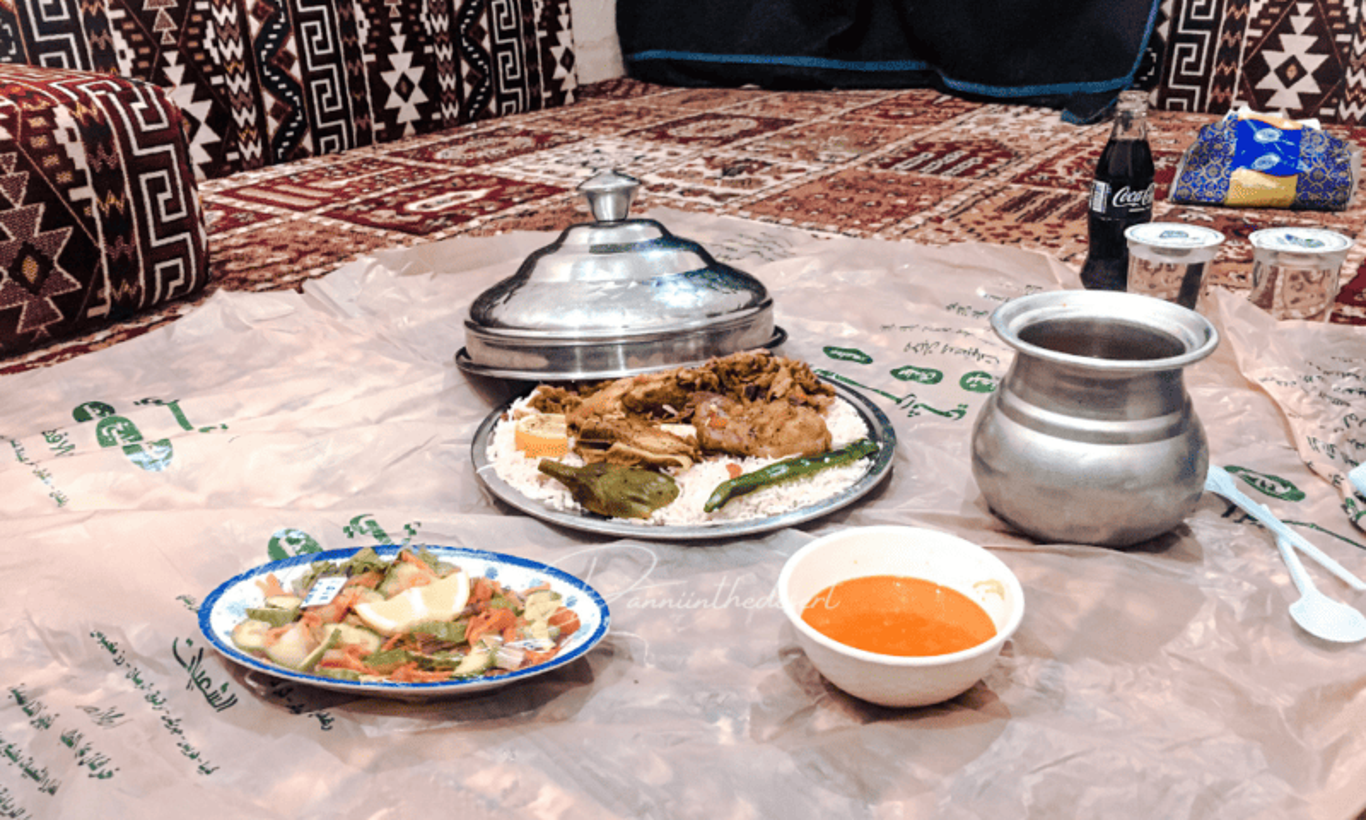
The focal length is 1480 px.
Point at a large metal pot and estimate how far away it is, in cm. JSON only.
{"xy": [1095, 417], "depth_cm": 85.2}
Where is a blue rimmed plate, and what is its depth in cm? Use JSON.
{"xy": [467, 559], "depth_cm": 86.4}
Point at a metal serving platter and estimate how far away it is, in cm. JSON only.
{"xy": [695, 532], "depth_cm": 90.8}
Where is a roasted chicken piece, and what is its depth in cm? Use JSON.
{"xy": [678, 395], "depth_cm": 102.8}
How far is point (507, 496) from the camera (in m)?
0.955
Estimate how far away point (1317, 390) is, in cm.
107.3
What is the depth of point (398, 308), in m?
1.364
